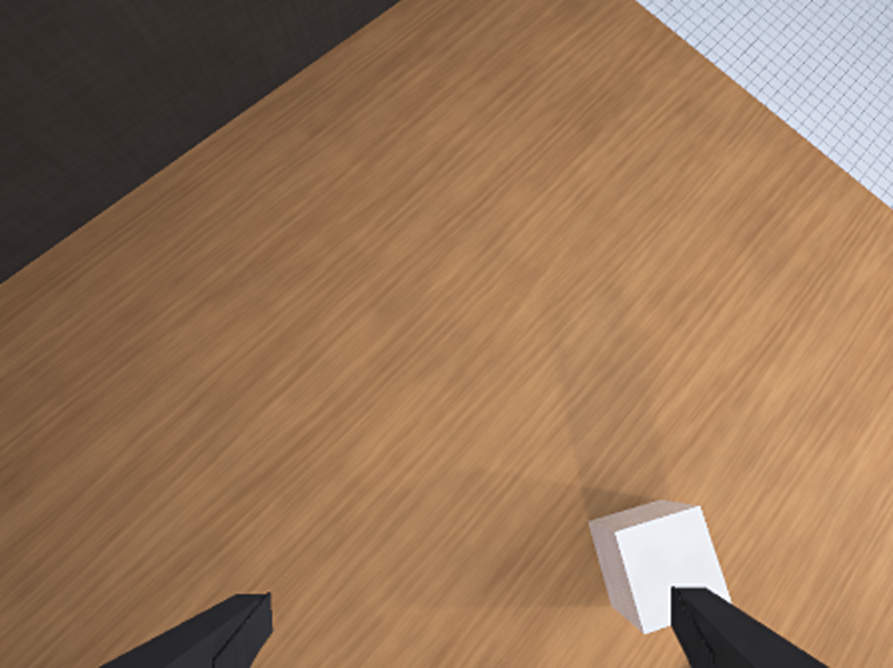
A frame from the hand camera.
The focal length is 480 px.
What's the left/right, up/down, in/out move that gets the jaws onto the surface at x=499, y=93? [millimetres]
Head 2 mm to the right, 268 mm up and 345 mm forward.
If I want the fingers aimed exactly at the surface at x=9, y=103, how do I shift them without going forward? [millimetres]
Adjust 277 mm to the left and 191 mm up.
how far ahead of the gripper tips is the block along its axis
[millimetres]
172 mm along the approach axis.
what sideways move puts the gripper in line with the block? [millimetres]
102 mm to the right, approximately.
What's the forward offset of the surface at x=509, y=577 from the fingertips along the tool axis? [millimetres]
Close to 211 mm.
